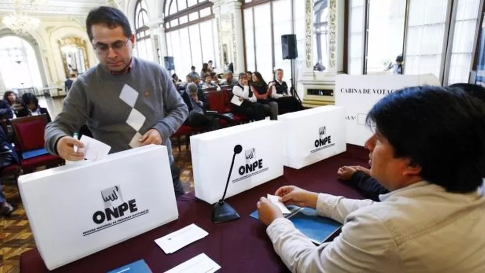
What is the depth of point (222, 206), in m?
0.944
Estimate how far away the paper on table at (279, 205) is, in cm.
98.4
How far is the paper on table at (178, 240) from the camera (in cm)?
84.0
